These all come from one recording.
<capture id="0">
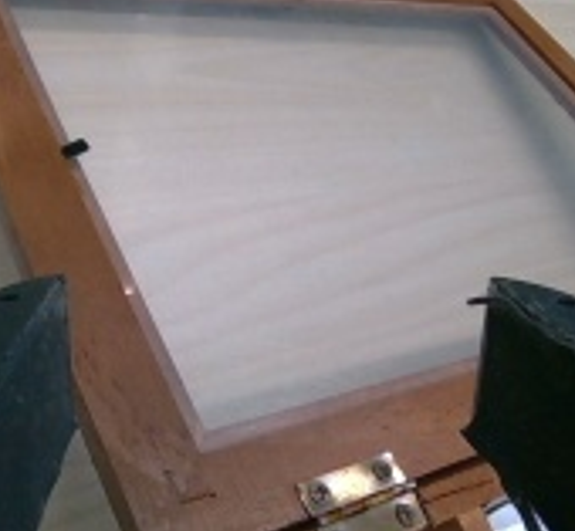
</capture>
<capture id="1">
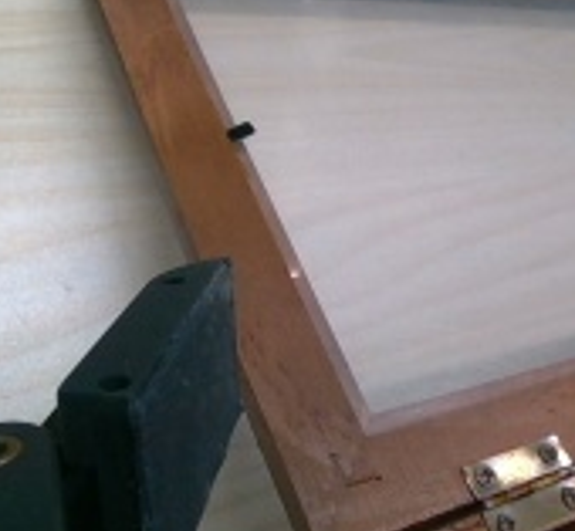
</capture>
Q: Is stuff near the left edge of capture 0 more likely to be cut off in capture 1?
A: no
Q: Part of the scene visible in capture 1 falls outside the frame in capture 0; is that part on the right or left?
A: left
